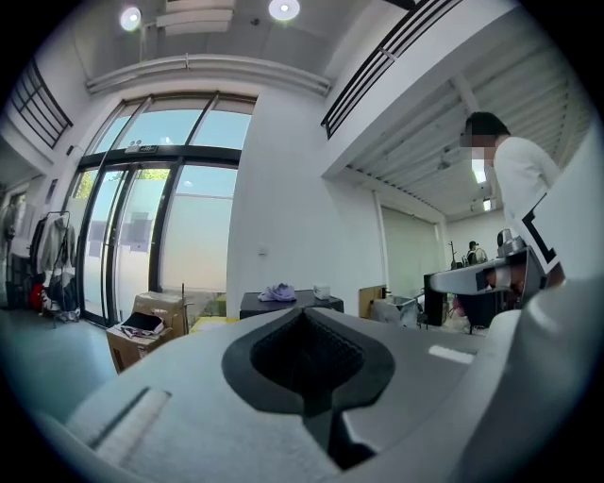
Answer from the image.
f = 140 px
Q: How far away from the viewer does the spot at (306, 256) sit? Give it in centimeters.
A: 167.2
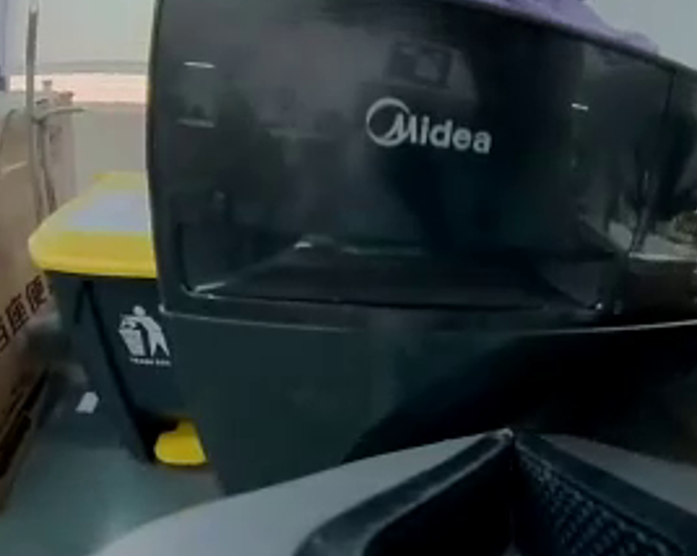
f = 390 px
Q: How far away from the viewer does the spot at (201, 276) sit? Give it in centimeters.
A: 17.4
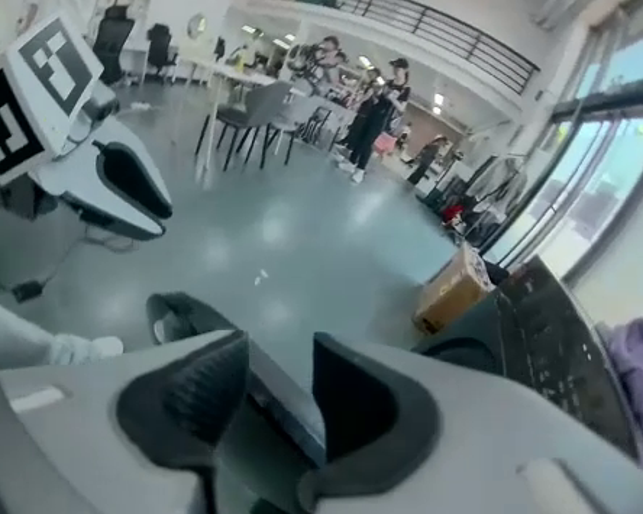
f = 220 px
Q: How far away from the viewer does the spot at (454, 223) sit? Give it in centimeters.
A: 301.8
